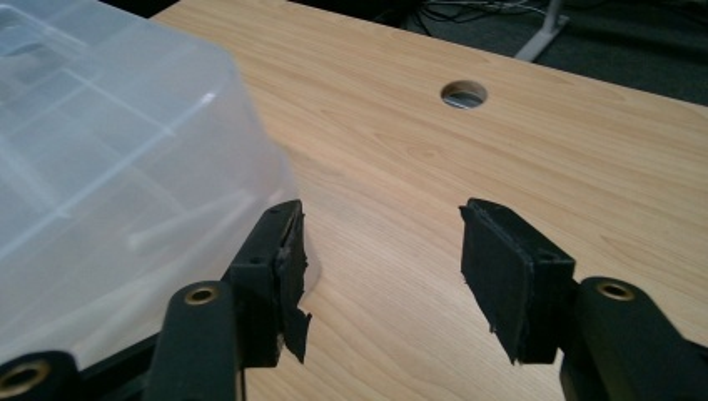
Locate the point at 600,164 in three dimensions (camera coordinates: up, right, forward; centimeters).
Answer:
(3.2, 21.8, 31.8)

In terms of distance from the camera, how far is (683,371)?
0.160ft

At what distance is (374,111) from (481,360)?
26.7 centimetres

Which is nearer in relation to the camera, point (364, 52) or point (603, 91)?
point (603, 91)

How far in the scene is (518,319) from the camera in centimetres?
7.4

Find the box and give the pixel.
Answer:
(107,176)

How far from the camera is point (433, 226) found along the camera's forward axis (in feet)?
0.99

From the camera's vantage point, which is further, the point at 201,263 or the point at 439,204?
the point at 439,204

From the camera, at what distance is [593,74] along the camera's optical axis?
52.97 inches

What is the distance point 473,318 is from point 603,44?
1646 mm

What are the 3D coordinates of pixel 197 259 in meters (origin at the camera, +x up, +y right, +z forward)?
(-0.028, -0.074, 0.172)

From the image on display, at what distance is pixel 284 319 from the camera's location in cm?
7.6

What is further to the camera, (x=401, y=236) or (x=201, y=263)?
(x=401, y=236)

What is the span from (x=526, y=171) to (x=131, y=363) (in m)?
0.33

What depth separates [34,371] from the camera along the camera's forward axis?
5.5 centimetres

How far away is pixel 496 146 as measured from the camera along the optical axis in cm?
34.6

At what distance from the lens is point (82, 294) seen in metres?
0.14

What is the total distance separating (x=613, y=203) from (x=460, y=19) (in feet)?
5.42
